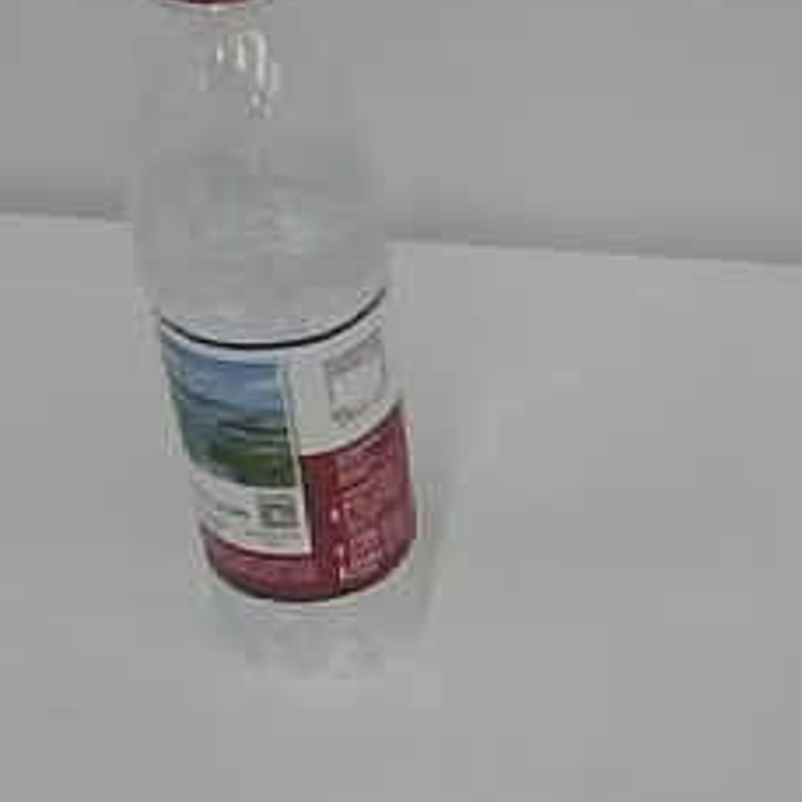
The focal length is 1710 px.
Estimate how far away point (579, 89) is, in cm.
66.2
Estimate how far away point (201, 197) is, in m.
0.42
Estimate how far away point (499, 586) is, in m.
0.55
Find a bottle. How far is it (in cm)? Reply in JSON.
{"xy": [260, 236], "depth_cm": 42.2}
